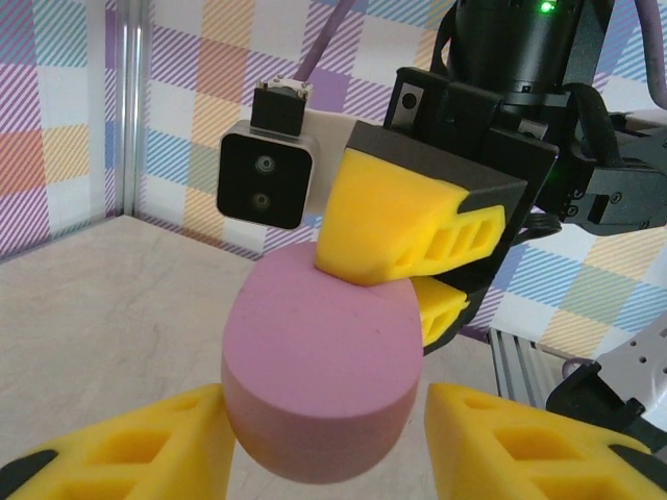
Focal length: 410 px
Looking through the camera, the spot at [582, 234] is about 634 millimetres away.
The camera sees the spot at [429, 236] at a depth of 100 millimetres.
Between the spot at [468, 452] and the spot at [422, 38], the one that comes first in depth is the spot at [468, 452].
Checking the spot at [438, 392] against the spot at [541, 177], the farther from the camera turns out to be the spot at [541, 177].
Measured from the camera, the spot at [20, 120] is 566 millimetres away.
